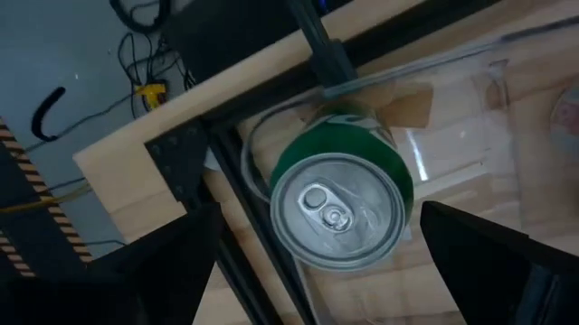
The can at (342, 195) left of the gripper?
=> no
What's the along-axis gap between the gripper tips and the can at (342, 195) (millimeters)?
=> Roughly 11 millimeters.
